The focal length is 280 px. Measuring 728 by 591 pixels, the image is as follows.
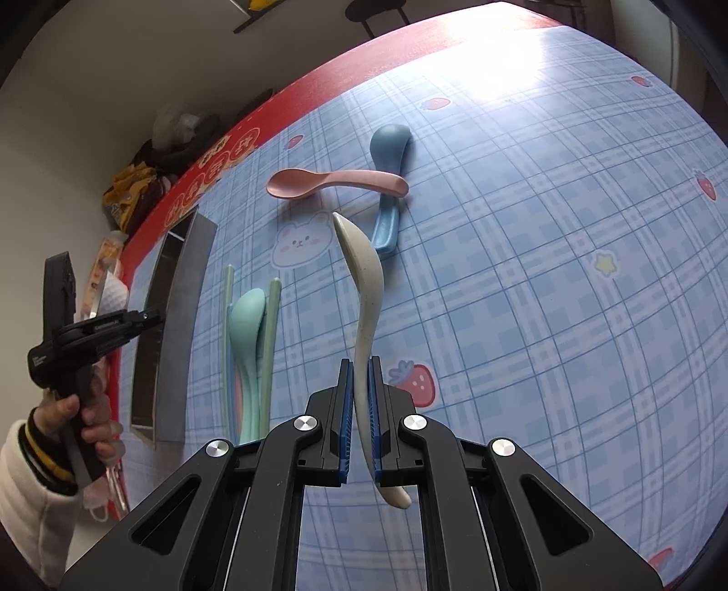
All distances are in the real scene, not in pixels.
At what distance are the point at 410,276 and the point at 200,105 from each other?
1.342 m

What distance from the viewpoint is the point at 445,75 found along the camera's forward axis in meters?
0.226

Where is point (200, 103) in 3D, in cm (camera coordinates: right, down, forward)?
(-71.0, -88.7, 87.3)

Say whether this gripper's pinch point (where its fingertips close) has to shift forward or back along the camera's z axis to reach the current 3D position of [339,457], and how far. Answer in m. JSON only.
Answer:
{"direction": "back", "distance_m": 0.059}

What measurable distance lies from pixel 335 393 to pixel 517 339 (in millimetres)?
98

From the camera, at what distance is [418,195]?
0.625ft

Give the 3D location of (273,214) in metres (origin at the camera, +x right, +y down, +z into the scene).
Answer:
(-0.087, -0.089, 0.268)

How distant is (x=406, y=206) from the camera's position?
0.629ft

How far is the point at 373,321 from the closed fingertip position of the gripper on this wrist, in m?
0.028

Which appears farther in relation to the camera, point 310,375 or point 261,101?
point 261,101

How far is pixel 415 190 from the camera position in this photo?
7.59 inches

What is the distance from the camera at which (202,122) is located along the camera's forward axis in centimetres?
84.4

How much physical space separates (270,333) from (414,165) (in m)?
0.173

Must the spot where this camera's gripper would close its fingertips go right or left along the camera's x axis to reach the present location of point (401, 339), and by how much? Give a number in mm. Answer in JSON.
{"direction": "right", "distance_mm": 24}

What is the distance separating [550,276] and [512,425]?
0.084 m

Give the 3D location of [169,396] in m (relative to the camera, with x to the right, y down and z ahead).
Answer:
(-0.194, 0.097, 0.228)

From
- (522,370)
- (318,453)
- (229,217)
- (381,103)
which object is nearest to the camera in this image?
(318,453)

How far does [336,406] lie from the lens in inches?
3.57

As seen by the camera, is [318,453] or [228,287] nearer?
[318,453]

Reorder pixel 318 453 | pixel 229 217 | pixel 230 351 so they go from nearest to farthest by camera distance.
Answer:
pixel 318 453 → pixel 230 351 → pixel 229 217

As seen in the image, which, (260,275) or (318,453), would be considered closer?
(318,453)

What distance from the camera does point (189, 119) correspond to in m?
0.769

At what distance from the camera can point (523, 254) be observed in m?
0.142

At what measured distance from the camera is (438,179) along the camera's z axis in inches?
7.33

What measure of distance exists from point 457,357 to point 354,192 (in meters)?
0.154

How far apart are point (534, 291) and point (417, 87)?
0.256 m

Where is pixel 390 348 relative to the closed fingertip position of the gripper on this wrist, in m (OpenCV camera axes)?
(0.018, -0.009, 0.035)
